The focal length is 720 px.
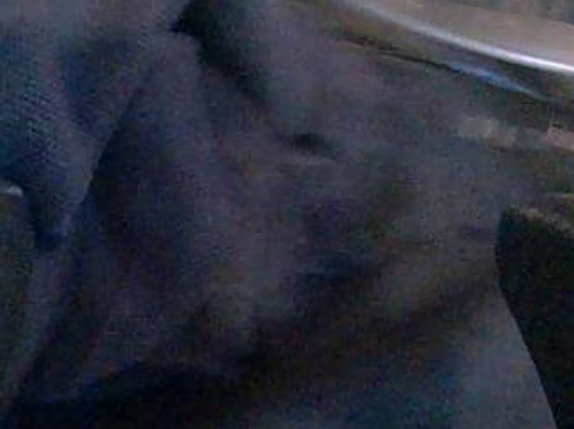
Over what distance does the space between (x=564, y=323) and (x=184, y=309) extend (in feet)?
0.192

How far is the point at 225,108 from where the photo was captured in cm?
13.6

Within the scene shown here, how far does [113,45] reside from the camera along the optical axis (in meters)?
0.105

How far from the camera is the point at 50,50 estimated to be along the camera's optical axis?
0.323ft

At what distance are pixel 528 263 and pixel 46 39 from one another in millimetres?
72

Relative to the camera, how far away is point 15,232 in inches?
3.42

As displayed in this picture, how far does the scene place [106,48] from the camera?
10.5 centimetres

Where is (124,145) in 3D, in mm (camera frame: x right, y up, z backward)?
(-26, 11, -112)

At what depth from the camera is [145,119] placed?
11.2 centimetres

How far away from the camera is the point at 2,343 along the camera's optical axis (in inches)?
3.43

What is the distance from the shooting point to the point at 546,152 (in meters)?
0.324

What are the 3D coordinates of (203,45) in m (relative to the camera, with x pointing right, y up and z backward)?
(-0.015, 0.031, -0.130)

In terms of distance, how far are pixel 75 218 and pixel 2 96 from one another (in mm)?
25

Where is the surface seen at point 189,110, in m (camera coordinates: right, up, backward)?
(-0.016, 0.017, -0.117)

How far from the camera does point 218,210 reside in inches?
4.90
